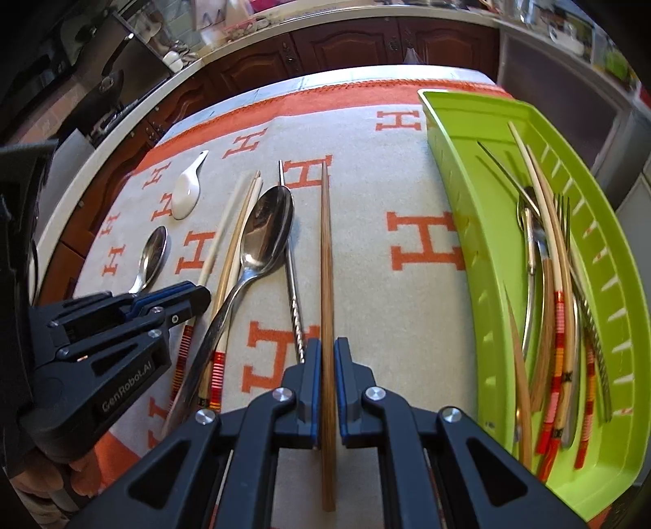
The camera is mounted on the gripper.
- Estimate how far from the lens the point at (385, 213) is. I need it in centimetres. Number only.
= 16.0
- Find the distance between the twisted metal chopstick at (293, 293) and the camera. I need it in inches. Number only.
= 5.8
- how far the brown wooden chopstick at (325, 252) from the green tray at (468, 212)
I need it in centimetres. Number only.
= 8.7
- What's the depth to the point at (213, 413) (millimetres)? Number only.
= 66
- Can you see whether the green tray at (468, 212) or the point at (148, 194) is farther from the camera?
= point at (148, 194)
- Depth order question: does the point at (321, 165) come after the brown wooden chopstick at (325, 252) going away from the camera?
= yes
